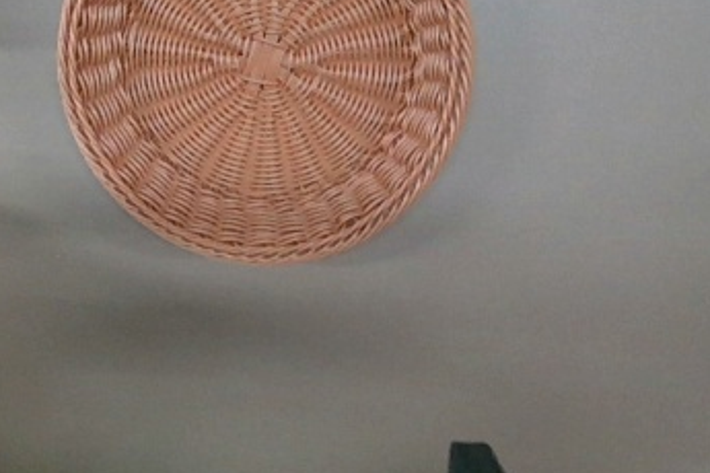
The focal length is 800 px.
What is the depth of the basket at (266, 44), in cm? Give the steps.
Actual size ~ 28.9 cm
Edges: (63, 27), (469, 78)
Apparent size = sqrt((469 - 63)**2 + (78 - 27)**2) = 409 px
Depth = focal length * actual size / apparent size = 800 * 28.9 / 409 = 56.5 cm
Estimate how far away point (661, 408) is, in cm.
67.0
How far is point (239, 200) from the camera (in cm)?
62.1
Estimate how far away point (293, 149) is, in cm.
61.7
